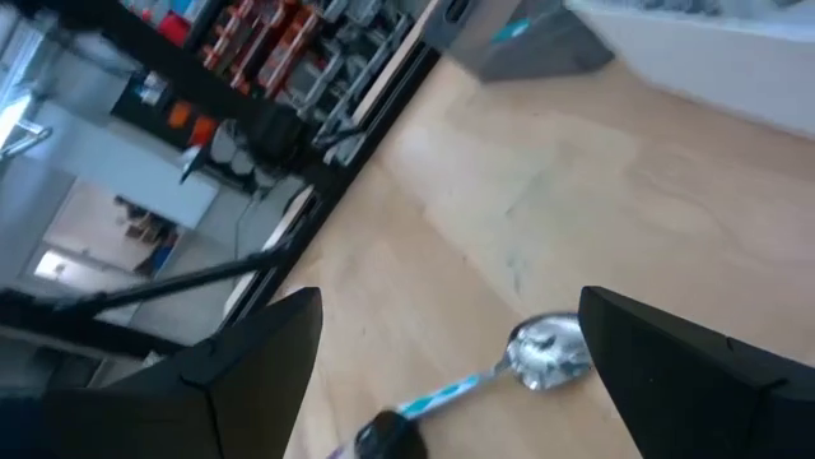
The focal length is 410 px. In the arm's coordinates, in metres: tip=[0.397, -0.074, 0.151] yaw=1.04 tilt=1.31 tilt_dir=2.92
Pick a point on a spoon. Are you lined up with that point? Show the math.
Spoon: at (548, 358)
Spot straight below the gripper: (687, 437)
Offset right in the picture ≈ -0.048 m
Offset up in the picture ≈ 0.053 m
Picture right, in the arm's axes = (cos(yaw), sin(yaw)) = (cos(1.04), sin(1.04)) = (0.506, 0.862)
Picture up, in the arm's axes = (-sin(yaw), cos(yaw)) = (-0.862, 0.506)
Move = offset right × picture right + offset up × picture up = -0.048 × (0.506, 0.862) + 0.053 × (-0.862, 0.506) = (-0.070, -0.015) m
Goal = tip + move = (0.397, -0.074) + (-0.070, -0.015) = (0.327, -0.089) m
Distance to move = √((-0.070)² + (-0.015)²) = 0.072 m
Lined up (within 0.02 m)? 0.072 ≥ 0.02, so no
